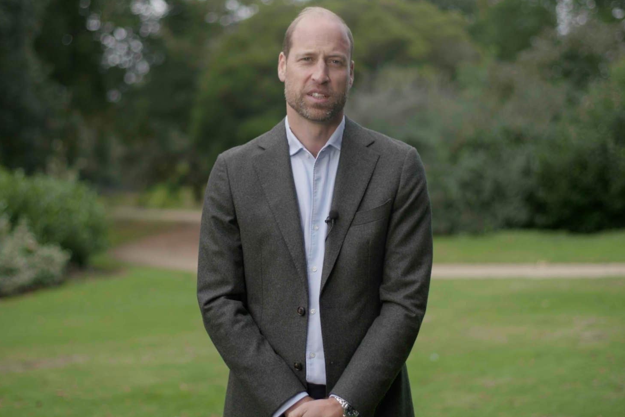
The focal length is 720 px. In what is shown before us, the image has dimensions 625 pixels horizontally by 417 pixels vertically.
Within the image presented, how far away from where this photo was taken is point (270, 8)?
1017 inches

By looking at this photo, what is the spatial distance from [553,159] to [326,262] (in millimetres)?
15533

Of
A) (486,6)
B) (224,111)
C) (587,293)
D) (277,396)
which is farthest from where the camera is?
(486,6)

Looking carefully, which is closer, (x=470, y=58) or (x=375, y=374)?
(x=375, y=374)

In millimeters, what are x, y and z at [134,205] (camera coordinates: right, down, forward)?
(-10976, -187, 44544)

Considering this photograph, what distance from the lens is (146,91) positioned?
2788cm

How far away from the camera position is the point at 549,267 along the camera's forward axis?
1255 centimetres

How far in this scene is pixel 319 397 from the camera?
2.50m

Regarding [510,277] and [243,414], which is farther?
[510,277]

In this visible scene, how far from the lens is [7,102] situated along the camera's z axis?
18194mm

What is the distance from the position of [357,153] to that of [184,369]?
4933 millimetres

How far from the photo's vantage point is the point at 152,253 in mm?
19623

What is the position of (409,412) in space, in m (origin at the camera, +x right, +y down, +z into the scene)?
(0.36, 0.76, 2.69)

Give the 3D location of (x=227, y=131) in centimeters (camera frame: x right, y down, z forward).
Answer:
(-292, -263, 2480)

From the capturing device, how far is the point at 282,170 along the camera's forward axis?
258 cm

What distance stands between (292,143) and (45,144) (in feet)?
62.6

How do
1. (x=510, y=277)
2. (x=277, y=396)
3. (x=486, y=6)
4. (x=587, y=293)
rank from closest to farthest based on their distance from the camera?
1. (x=277, y=396)
2. (x=587, y=293)
3. (x=510, y=277)
4. (x=486, y=6)

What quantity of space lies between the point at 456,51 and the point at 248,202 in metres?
25.6

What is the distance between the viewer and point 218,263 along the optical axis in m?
2.51

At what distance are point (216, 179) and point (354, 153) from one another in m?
0.51

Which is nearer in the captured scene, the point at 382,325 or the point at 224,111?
the point at 382,325

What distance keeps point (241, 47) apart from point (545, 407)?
21.8 m

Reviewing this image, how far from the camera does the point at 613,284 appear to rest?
10.2m
